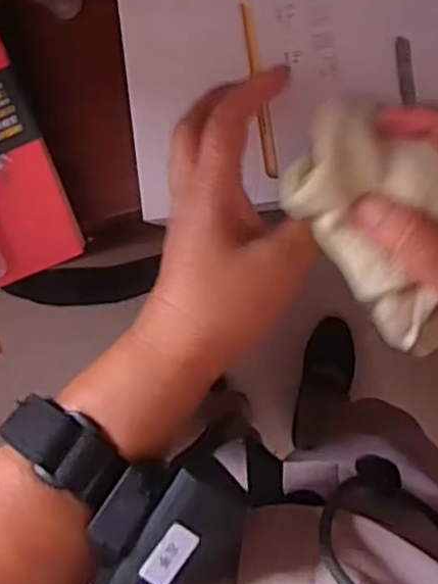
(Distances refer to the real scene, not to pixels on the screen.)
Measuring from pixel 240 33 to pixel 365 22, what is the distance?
0.081 metres

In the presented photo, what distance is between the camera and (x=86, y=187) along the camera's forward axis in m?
0.530

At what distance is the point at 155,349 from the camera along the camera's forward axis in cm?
30.9

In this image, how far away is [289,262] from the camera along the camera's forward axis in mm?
314

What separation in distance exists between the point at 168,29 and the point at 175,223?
169mm

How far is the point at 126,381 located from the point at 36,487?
53 mm

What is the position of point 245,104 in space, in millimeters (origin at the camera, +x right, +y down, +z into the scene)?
(13, -93, 323)

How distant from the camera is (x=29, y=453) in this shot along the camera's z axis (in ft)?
0.991

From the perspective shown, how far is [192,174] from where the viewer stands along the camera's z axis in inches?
12.95

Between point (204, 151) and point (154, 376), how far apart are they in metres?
0.107

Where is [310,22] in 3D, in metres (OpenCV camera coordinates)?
(0.059, -0.174, 0.414)

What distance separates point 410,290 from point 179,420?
0.385ft

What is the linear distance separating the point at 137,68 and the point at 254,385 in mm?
968

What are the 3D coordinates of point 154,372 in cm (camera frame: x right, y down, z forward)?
(-2.7, 3.1, 30.6)

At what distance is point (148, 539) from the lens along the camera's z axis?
0.296 m

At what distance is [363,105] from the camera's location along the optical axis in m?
0.303

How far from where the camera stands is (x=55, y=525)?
29.9 centimetres

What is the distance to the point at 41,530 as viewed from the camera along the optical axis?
0.974 feet
